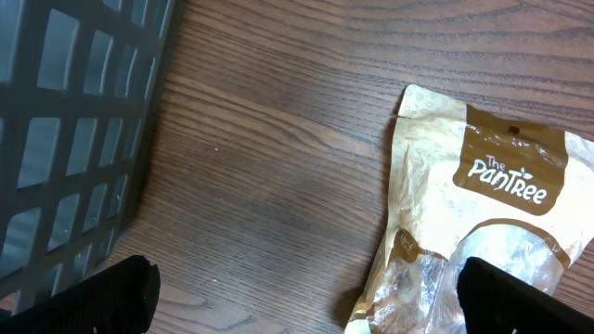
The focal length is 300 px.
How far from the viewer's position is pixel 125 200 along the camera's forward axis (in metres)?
0.20

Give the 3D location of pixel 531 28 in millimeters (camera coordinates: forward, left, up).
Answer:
(206, -161, 96)

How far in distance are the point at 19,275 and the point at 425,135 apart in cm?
21.8

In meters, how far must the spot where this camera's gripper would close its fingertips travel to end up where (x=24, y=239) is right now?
0.10

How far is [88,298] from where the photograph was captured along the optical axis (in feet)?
0.22

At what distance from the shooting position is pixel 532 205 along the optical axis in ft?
0.64

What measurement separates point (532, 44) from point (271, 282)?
257 mm

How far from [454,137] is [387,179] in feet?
0.17

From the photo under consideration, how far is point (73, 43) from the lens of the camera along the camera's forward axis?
108mm

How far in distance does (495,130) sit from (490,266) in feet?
0.49

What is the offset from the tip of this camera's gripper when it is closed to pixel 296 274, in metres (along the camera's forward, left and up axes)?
(0.142, 0.000, -0.050)

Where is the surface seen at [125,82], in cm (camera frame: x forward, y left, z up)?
(15.1, 8.7, 4.3)

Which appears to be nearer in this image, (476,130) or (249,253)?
(476,130)

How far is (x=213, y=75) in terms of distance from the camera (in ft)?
0.73

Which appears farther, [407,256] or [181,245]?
[181,245]

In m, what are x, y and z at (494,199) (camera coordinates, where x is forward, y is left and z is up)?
(0.196, -0.128, -0.021)

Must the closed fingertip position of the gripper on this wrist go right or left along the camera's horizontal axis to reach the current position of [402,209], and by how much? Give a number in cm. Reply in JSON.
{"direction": "right", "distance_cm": 7.4}

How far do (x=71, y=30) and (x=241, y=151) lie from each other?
0.435ft

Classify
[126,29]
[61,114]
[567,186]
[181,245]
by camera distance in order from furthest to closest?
[181,245], [567,186], [126,29], [61,114]

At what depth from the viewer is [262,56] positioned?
21.8cm

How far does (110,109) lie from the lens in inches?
5.68

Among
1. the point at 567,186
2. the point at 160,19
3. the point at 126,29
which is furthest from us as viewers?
the point at 567,186

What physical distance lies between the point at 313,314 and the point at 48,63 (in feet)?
0.75

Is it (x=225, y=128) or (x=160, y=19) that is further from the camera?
(x=225, y=128)

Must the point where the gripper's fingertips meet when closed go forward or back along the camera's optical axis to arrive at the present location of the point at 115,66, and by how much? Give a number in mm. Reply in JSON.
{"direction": "forward", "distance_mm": 42}

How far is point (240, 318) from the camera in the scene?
0.803 ft

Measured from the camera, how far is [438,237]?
0.19 m
